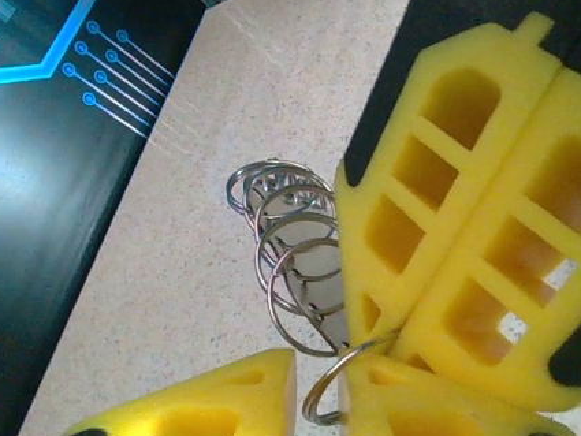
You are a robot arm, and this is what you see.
Which sits closer to the camera, pixel 8,397 or pixel 464,347, in this frame?
=> Pixel 464,347.
nearer the camera? pixel 203,212 or pixel 516,142
=> Pixel 516,142.
How far away from the viewer does pixel 576,37 sit?
=> Roughly 6 cm.
